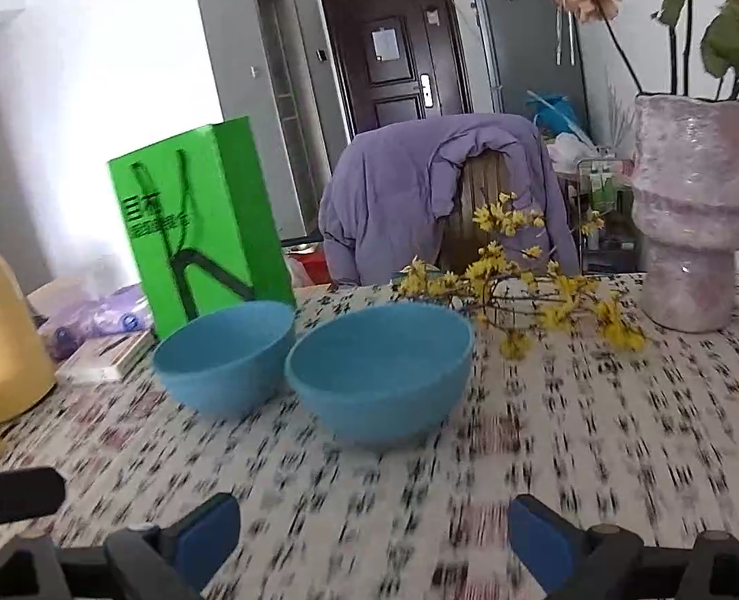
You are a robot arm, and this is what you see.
Seen from the camera, of point x=302, y=490 and point x=372, y=255 the further one is point x=372, y=255.
Along the optical axis, point x=91, y=252 lies beyond point x=221, y=142 by 2787 millimeters.
The distance separating point x=575, y=473 and point x=3, y=167 is roughly 4382 millimeters.
Between point x=686, y=523 and point x=575, y=473, the more distant from the lens is point x=575, y=473.
Point x=3, y=167 appears at a camera distance of 3204 millimeters.
Point x=221, y=142 and point x=372, y=255 are 709 millimeters apart.
